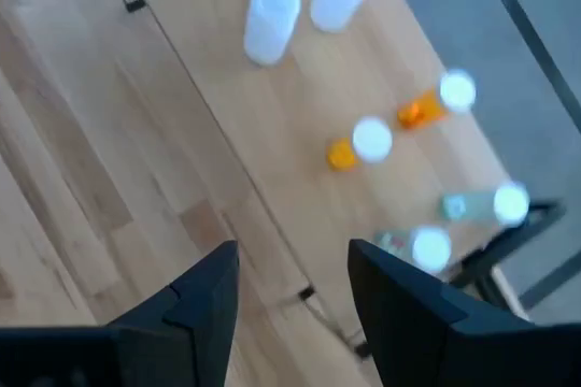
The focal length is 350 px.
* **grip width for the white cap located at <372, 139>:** 1.0 inches.
